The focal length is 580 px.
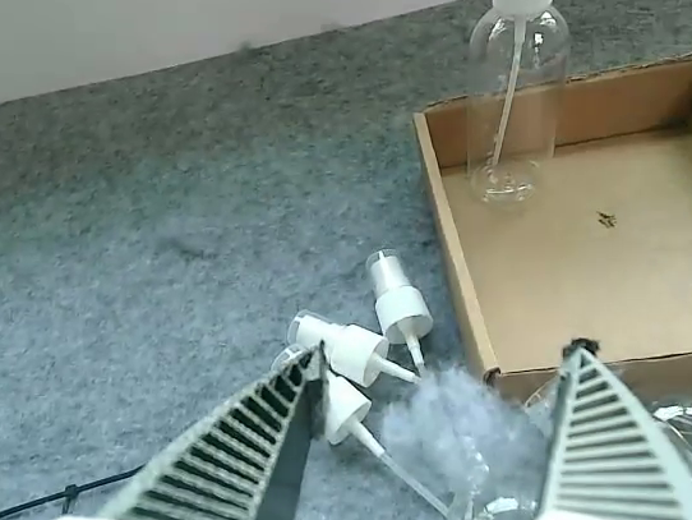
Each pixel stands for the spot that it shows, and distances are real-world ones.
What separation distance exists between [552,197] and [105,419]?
0.786ft

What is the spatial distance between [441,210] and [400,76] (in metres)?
0.163

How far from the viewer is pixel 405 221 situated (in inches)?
11.91

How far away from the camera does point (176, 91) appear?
0.408 meters

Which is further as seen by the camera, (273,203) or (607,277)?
(273,203)

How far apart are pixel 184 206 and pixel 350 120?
0.114m

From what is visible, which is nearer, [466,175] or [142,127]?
[466,175]

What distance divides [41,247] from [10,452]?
12.5cm

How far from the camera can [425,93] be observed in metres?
0.364

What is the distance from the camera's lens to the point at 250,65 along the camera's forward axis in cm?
41.4

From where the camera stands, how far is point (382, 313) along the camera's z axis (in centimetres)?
25.2

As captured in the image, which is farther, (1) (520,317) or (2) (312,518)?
(1) (520,317)

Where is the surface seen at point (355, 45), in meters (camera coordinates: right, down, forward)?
(0.007, -0.150, 0.409)

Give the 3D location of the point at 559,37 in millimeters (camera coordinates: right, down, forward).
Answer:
(86, -89, 237)

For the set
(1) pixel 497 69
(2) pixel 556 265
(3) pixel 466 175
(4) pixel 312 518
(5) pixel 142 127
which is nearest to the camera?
(4) pixel 312 518

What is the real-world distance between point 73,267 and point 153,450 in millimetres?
127

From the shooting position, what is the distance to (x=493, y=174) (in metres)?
0.289

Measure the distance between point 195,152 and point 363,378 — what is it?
0.202 m

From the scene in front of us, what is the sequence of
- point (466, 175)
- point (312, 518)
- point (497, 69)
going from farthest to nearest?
point (466, 175)
point (497, 69)
point (312, 518)

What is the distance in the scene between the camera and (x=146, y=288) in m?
0.302

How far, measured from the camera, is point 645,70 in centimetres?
28.7

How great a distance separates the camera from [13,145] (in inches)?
15.69

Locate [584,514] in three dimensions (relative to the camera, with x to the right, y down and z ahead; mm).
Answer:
(34, 36, 81)
